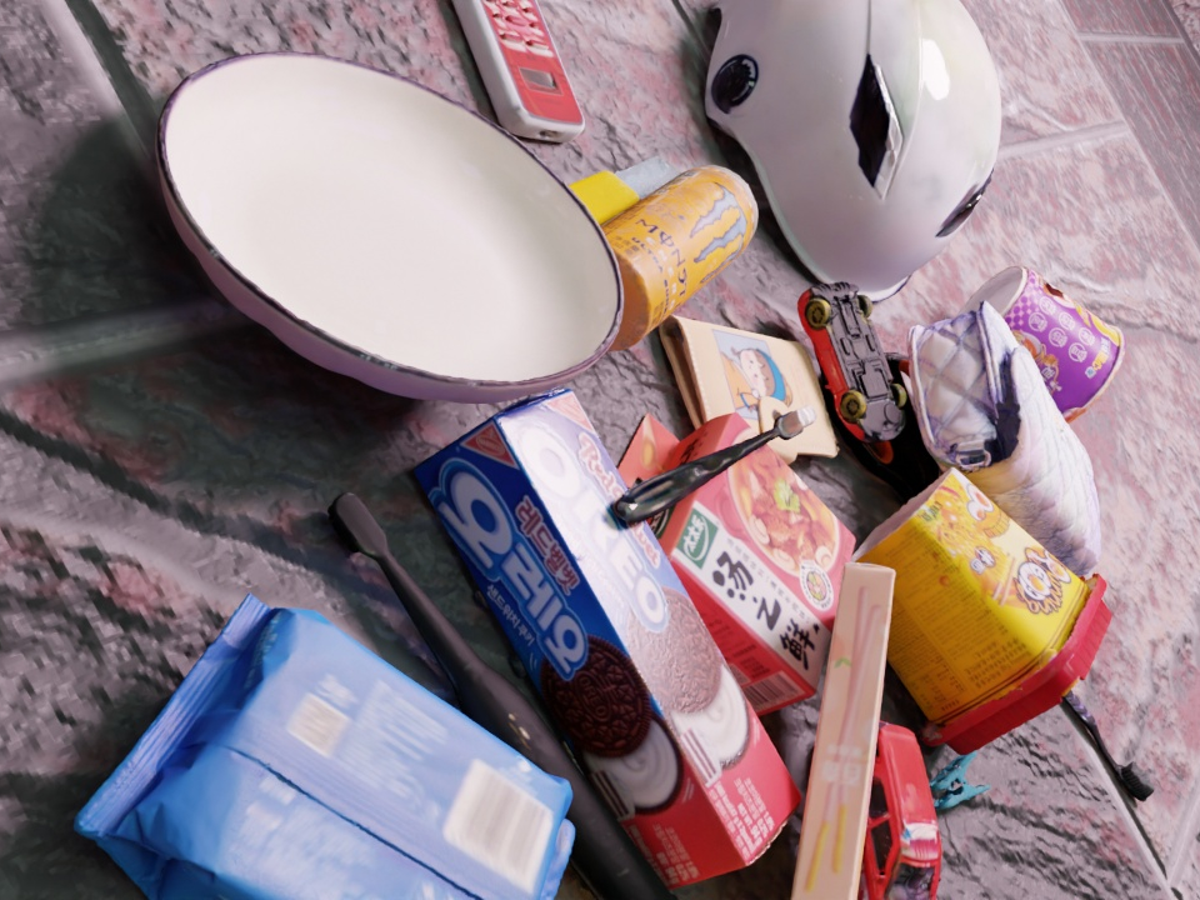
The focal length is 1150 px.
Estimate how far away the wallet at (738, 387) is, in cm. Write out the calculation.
Edge pixels: (661, 326), (836, 455)
Real size ≈ 12.5 cm
Apparent size = √((836 − 661)² + (455 − 326)²) = 217 px
Distance = focal length × real size / apparent size = 1150 × 12.5 / 217 = 66.2 cm
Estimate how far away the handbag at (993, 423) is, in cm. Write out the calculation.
Edge pixels: (935, 322), (1083, 577)
Real size ≈ 19.8 cm
Apparent size = √((1083 − 935)² + (577 − 322)²) = 295 px
Distance = focal length × real size / apparent size = 1150 × 19.8 / 295 = 77.2 cm
